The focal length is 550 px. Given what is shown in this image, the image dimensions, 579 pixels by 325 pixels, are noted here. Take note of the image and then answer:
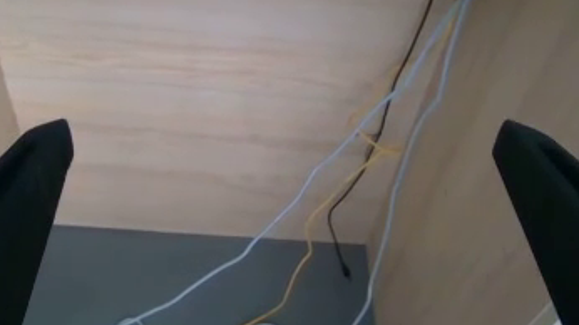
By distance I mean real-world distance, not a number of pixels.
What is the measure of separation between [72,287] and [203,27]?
62.4 cm

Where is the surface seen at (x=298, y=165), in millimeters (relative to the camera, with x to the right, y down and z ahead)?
(15, 6, 1104)

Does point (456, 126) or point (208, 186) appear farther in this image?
point (208, 186)

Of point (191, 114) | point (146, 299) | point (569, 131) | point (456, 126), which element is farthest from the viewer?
point (146, 299)

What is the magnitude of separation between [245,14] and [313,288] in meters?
0.624

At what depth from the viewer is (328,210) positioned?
119.6 centimetres

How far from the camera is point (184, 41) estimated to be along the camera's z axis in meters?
0.882

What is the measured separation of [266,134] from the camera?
1039mm

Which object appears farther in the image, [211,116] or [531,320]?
[211,116]

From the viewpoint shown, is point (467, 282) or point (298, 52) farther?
point (298, 52)

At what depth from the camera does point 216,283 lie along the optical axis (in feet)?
3.837

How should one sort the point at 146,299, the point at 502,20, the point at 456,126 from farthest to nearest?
the point at 146,299 > the point at 456,126 > the point at 502,20

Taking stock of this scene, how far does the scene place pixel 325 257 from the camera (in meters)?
1.247

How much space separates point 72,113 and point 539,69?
2.528 feet

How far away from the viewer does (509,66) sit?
702 mm

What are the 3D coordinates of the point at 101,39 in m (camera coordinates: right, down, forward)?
(-0.307, -0.199, 0.872)

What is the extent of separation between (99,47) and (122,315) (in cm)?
54.6

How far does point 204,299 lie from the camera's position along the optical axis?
1.147m

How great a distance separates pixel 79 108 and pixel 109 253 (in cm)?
36.1

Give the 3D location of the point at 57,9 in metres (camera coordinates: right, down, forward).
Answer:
(-0.362, -0.238, 0.827)

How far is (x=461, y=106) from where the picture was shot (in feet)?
2.734

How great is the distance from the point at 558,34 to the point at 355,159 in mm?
520

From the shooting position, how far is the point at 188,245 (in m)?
1.217
